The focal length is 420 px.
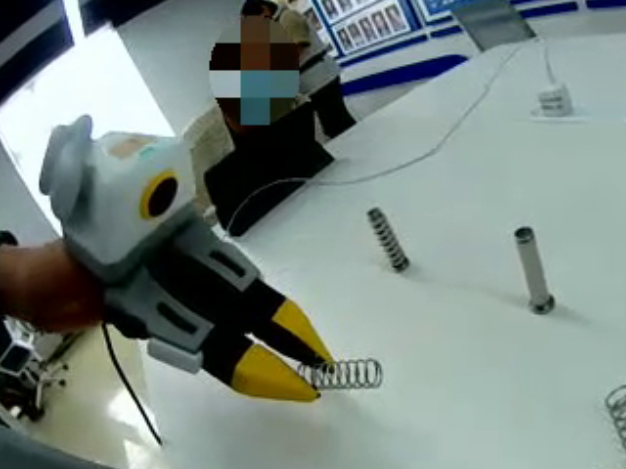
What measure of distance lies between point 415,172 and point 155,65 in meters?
4.55

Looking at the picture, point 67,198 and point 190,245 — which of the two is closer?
point 67,198

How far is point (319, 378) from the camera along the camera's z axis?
0.22m

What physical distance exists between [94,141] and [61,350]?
4733mm

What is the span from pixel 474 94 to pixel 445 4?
218.6 centimetres

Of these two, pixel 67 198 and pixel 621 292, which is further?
pixel 621 292

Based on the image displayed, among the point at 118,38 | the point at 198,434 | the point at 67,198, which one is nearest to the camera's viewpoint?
the point at 67,198

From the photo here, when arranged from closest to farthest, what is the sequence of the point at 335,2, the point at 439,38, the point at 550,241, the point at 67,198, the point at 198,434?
the point at 67,198
the point at 550,241
the point at 198,434
the point at 439,38
the point at 335,2

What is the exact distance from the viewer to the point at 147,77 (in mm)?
4146

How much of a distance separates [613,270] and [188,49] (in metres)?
4.92

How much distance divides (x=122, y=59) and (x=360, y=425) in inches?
189.57

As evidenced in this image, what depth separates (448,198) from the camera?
1.341 ft

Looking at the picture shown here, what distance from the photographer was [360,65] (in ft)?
11.52

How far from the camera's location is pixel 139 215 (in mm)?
194

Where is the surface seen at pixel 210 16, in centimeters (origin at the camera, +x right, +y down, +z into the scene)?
(-134.6, -257.4, 431.7)

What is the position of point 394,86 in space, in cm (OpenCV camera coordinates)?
(63.9, -128.5, 334.5)

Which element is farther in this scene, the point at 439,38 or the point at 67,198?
the point at 439,38

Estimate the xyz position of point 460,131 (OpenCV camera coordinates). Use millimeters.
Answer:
(207, -155, 560)

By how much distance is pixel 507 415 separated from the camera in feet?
0.59

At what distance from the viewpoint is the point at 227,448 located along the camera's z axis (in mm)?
274

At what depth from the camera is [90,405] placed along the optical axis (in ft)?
7.89

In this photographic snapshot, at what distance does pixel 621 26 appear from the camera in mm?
1483

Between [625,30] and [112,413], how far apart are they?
3576 mm
